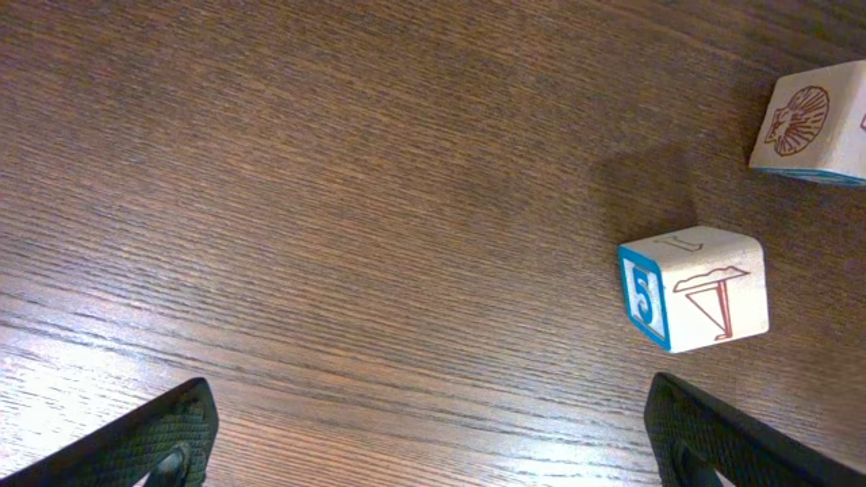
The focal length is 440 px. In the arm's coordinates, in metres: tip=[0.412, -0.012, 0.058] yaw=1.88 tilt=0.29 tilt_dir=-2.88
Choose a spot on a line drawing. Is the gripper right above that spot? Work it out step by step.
Line drawing: at (705, 283)
Where the gripper would land: (429, 305)
Gap right in the picture ≈ 0.082 m
Gap up in the picture ≈ 0.017 m
Picture right, in the arm's axes = (cos(yaw), sin(yaw)) = (cos(1.88), sin(1.88)) = (-0.304, 0.953)
Picture up, in the arm's axes = (-sin(yaw), cos(yaw)) = (-0.953, -0.304)
Move = gap right * picture right + gap up * picture up = 0.082 * (-0.304, 0.953) + 0.017 * (-0.953, -0.304) = (-0.041, 0.073) m
Target = tip + move = (0.412, -0.012) + (-0.041, 0.073) = (0.371, 0.061) m
Length of the move = sqrt((-0.041)^2 + 0.073^2) = 0.084 m
Lined up (within 0.02 m)? 0.084 >= 0.02, so no
